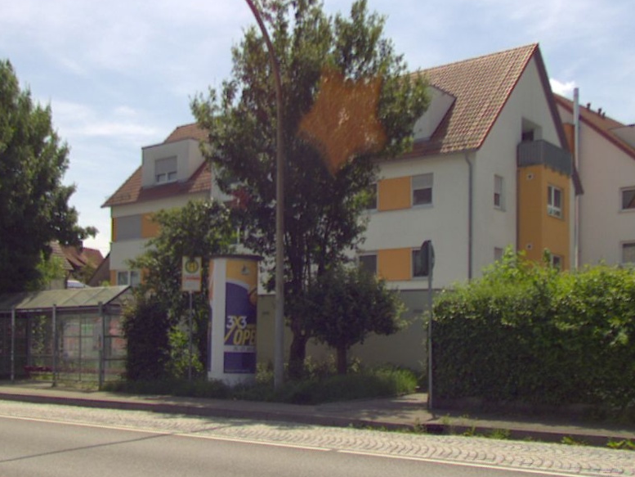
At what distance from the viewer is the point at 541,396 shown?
45.2 feet

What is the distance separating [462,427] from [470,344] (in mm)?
2098

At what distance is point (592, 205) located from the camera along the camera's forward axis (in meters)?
46.5

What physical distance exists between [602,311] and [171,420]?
25.5 feet

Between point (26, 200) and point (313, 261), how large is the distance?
1141cm

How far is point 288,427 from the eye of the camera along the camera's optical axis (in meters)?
14.0

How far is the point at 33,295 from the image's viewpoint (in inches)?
1054

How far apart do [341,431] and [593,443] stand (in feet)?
13.3

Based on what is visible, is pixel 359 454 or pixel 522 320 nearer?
pixel 359 454

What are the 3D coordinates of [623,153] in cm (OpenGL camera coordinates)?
(1579, 420, -4558)

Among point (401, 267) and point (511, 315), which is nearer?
point (511, 315)

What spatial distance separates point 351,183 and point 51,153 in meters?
12.1

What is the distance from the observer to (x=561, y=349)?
44.1 ft

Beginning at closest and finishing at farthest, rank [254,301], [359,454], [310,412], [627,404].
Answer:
[359,454], [627,404], [310,412], [254,301]

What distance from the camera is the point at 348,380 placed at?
1740 centimetres

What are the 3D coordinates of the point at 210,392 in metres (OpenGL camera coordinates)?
(-2.43, -3.35, -18.02)

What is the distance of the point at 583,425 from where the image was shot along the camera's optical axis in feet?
42.3

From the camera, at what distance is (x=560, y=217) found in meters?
36.4

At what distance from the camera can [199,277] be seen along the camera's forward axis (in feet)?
64.6

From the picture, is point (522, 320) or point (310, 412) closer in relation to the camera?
point (522, 320)

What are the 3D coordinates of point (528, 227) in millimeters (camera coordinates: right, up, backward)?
(8406, 380, -34498)

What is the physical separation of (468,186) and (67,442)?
2321 centimetres

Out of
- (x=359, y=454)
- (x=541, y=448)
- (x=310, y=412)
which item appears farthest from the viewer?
(x=310, y=412)
